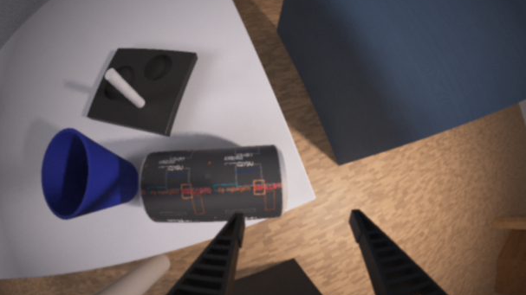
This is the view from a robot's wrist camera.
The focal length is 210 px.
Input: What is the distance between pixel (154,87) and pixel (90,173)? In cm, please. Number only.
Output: 13.7
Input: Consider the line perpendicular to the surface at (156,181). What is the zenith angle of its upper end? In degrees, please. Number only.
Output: 6
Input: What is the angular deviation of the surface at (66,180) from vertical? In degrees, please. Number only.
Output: 7
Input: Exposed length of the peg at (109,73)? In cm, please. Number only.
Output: 7.0
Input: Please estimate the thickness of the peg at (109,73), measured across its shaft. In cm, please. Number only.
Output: 1.1
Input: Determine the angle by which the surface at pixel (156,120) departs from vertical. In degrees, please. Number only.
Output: 90
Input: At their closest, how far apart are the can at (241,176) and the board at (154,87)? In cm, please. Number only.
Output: 2.8
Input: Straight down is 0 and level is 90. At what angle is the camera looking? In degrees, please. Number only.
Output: 13
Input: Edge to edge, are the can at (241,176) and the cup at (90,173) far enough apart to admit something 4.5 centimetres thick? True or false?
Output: False
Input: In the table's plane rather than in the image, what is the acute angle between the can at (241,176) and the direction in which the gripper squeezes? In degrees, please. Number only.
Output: 4
